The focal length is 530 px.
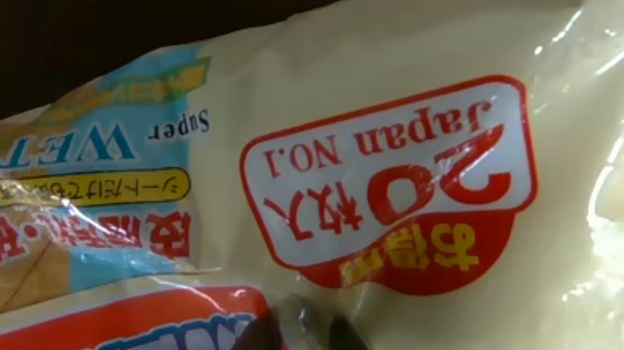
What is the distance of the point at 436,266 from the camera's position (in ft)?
0.269

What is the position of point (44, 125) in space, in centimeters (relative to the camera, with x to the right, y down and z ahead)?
(-4.8, -0.9, 9.3)

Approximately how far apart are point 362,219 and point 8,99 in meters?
0.094

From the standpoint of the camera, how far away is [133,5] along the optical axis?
0.340 feet

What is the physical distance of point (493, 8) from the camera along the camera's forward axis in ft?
0.246

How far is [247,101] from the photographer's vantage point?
0.082 metres

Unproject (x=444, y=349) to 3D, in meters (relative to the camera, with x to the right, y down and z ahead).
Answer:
(0.021, 0.027, 0.084)

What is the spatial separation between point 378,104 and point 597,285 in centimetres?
4.3

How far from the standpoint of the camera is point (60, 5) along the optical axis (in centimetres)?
10.9

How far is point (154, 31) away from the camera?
0.104 m

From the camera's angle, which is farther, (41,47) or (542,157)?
(41,47)

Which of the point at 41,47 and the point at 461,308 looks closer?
the point at 461,308

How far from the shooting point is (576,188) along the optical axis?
0.077m

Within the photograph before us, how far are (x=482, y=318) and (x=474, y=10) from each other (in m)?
0.046

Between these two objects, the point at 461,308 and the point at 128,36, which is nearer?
the point at 461,308

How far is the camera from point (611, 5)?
73 mm

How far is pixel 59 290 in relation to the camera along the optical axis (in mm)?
92

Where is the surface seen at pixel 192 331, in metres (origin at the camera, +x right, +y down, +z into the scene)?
(-0.021, 0.027, 0.092)

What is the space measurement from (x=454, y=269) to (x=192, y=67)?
0.175 feet

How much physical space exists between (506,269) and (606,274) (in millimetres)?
15
